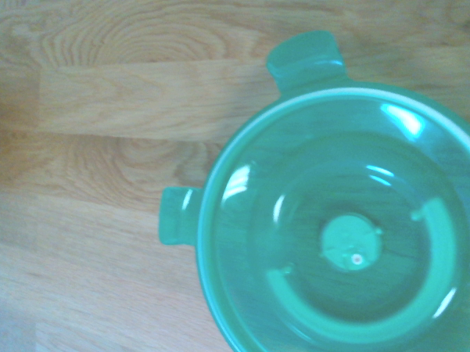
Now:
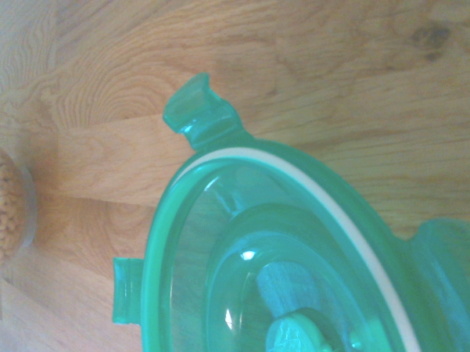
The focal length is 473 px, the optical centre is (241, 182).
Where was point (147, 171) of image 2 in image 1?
[180, 110]
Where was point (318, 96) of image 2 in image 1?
[381, 58]
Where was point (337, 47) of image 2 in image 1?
[401, 24]
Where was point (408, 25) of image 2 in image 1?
[461, 16]
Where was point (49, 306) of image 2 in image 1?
[15, 243]
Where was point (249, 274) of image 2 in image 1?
[300, 189]
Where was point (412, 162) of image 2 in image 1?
[456, 107]
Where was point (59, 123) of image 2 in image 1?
[43, 59]
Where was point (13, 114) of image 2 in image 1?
out of view
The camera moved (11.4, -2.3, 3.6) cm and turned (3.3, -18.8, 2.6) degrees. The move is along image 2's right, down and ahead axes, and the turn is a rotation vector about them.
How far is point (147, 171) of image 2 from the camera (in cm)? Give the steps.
Match in image 1: (180, 110)
Lens distortion: small
Corrected for the turn = (180, 110) rotated by (-3.3, 18.8, -2.6) degrees = (334, 137)
Parallax in x = 334 - 147 = 187 px
Pixels from centre = 334 - 241 = 93 px
Depth = (focal length * move right - pixels from centre * move ahead) / parallax = (473 * 11.4 - 93 * 3.6) / 187 = (5392.2 - 334.8) / 187 = 5057.4 / 187 = 27.0 cm
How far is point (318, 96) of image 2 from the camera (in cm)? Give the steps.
Match in image 1: (381, 58)
Lens distortion: small
Corrected for the turn = (381, 58) rotated by (-3.3, 18.8, -2.6) degrees = (565, 57)
Parallax in x = 565 - 318 = 247 px
Pixels from centre = 565 - 241 = 324 px
Depth = (focal length * move right - pixels from centre * move ahead) / parallax = (473 * 11.4 - 324 * 3.6) / 247 = (5392.2 - 1166.4) / 247 = 4225.8 / 247 = 17.1 cm
